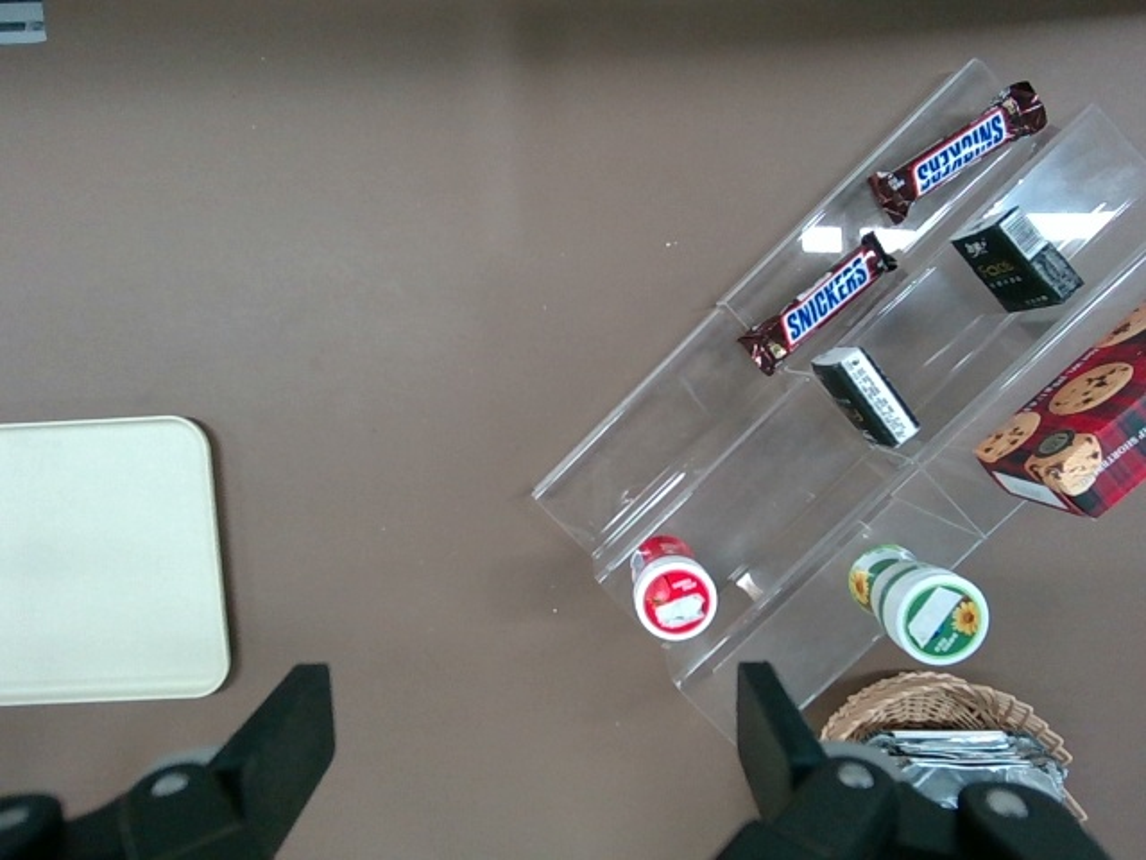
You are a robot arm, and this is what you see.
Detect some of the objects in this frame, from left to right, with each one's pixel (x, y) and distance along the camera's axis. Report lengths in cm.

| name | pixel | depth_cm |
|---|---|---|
| white bottle red label | [675, 599] | 43.2 |
| brown chocolate bar | [769, 343] | 54.0 |
| clear acrylic display rack | [774, 493] | 62.2 |
| small black box | [849, 375] | 46.1 |
| wicker basket | [910, 699] | 61.4 |
| white bottle green lid | [935, 615] | 39.4 |

